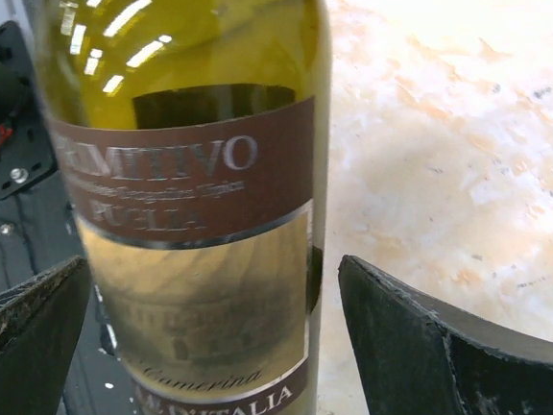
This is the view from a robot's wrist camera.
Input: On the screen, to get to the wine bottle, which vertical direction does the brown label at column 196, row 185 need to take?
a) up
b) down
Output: a
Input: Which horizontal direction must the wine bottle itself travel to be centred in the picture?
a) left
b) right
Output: b
